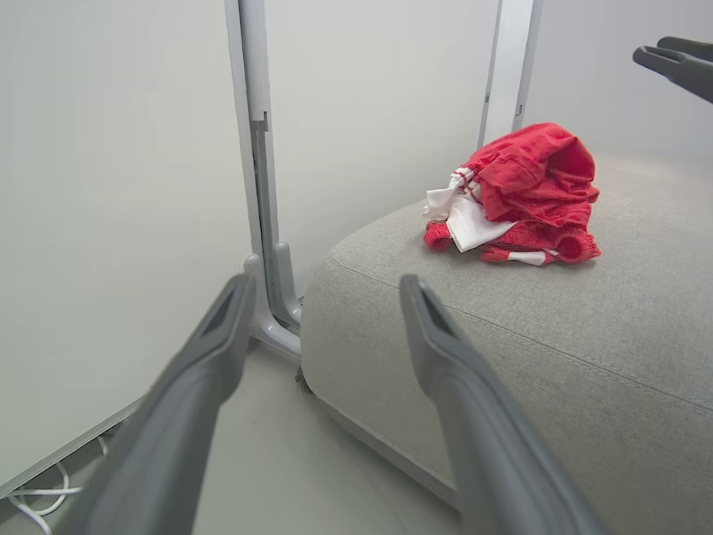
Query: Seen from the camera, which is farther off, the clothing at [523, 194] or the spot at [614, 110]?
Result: spot at [614, 110]
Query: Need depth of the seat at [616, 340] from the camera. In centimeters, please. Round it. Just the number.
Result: 35
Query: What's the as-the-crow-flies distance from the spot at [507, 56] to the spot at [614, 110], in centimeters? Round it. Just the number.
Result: 38
